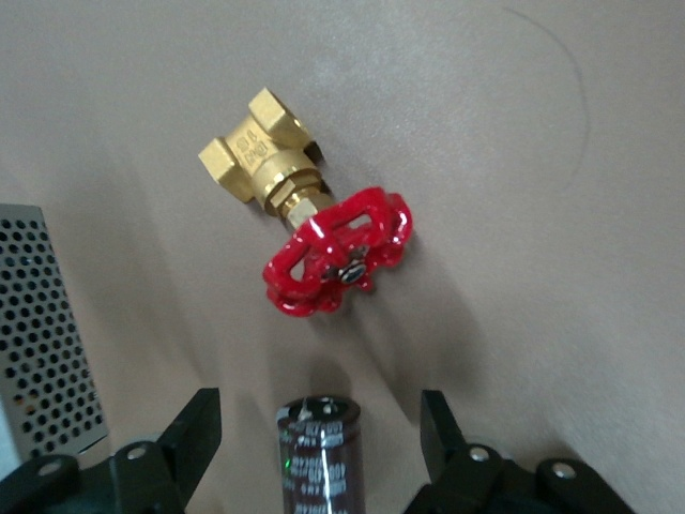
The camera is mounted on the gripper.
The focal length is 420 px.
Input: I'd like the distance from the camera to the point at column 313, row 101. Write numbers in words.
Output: Six inches.
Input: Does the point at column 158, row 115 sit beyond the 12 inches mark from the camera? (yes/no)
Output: No.
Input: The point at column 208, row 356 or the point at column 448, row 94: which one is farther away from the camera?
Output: The point at column 208, row 356.
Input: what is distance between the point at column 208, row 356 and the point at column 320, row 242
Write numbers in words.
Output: Four inches.
